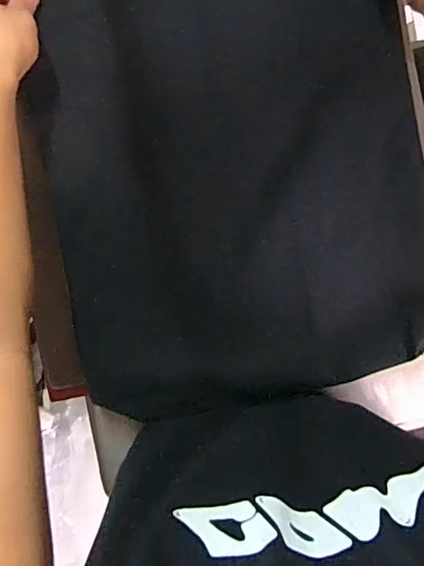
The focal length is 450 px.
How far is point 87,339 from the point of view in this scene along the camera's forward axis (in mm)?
488

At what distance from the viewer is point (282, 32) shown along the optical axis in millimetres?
449

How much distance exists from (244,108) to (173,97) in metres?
0.08

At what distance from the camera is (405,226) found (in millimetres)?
476

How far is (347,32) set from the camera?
44.3 cm

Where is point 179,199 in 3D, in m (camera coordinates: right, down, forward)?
(-0.034, -0.094, 0.485)

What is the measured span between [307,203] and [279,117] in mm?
98

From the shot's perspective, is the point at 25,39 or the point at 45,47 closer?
the point at 25,39

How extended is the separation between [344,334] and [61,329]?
297 mm

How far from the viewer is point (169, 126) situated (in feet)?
1.54

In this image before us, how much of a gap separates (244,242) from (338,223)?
0.10 metres

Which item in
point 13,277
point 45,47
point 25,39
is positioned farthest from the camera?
point 45,47

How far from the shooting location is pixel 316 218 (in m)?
0.48

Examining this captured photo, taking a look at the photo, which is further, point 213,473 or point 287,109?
point 287,109

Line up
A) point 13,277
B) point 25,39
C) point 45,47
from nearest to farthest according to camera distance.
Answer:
1. point 13,277
2. point 25,39
3. point 45,47

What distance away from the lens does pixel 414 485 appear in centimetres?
26.1

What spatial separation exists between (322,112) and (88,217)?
0.27 metres

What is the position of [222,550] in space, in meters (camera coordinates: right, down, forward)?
(0.006, 0.136, 0.253)

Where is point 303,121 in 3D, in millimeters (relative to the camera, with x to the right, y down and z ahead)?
(99, -175, 460)

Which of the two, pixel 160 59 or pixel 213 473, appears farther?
pixel 160 59

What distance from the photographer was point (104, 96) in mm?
454

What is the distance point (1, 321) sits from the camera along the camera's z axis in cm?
32.5

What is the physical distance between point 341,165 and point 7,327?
35.3 cm
